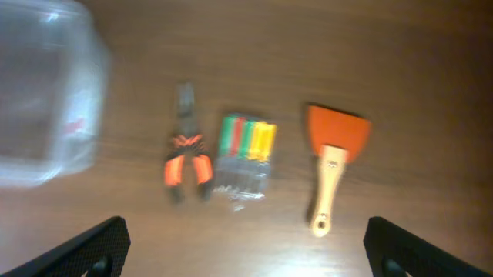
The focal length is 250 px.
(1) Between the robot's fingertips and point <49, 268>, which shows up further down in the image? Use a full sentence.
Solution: Point <49, 268> is further down in the image.
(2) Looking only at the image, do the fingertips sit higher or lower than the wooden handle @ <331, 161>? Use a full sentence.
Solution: The fingertips are lower in the image.
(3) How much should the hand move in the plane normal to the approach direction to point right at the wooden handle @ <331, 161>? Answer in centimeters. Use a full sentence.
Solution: The sideways and vertical offset from the gripper's axis to the wooden handle @ <331, 161> is 12.5cm to the right and 11.1cm down.
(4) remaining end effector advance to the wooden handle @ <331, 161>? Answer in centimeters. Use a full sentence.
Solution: The along-axis distance from the fingertips to the wooden handle @ <331, 161> works out to 24.5cm.
